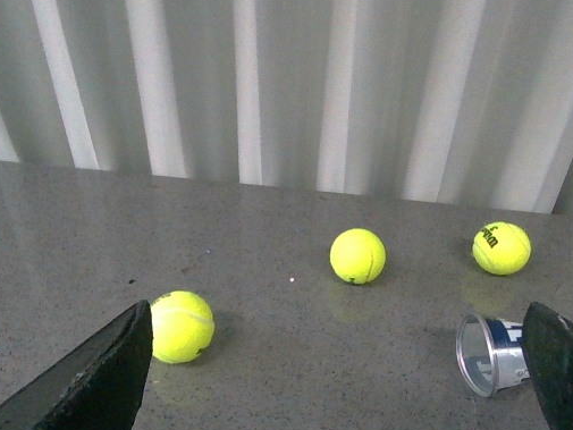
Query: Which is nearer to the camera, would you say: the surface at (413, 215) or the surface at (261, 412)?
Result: The surface at (261, 412)
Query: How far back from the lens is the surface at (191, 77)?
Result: 697 millimeters
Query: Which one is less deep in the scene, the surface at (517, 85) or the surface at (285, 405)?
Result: The surface at (285, 405)
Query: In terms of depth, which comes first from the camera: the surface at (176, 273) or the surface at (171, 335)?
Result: The surface at (171, 335)
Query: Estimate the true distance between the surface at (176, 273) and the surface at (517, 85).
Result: 549 millimeters
